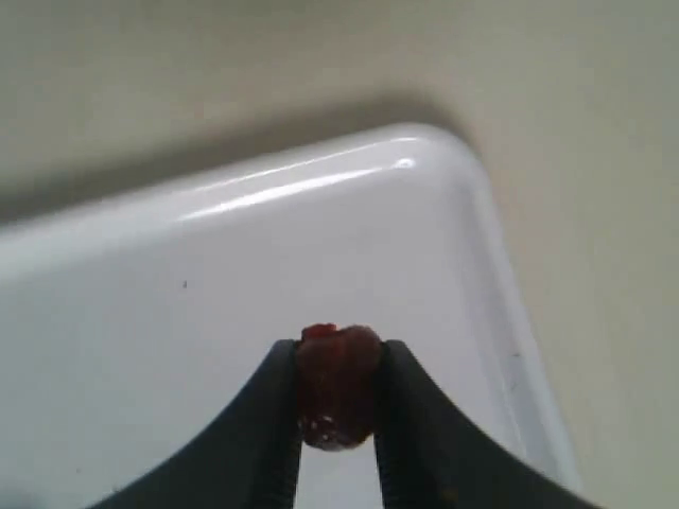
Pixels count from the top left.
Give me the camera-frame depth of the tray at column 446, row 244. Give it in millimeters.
Approx. 205 millimeters

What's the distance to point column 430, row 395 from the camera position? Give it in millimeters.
Approx. 92 millimeters

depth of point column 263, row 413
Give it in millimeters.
Approx. 85 millimeters

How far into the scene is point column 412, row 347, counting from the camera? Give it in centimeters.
Approx. 20.1 centimeters

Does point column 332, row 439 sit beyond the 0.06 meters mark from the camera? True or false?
True

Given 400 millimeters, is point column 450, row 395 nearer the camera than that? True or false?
True

